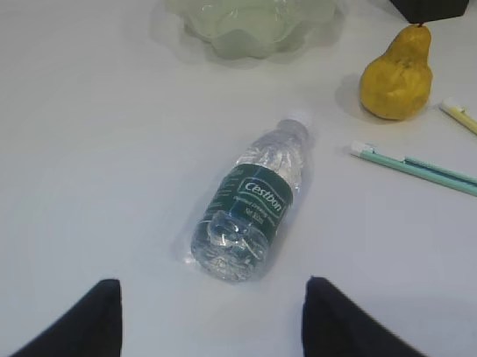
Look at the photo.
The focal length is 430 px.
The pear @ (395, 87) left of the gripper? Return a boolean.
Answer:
False
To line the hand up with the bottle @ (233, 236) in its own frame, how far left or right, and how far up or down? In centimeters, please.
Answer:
Right 2 cm, then down 7 cm.
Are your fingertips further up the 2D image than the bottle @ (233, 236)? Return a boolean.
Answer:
False.
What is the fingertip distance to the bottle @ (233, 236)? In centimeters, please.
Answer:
21 cm.
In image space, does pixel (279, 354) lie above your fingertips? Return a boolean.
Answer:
False.
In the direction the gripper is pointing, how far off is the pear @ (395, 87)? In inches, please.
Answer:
13 in.
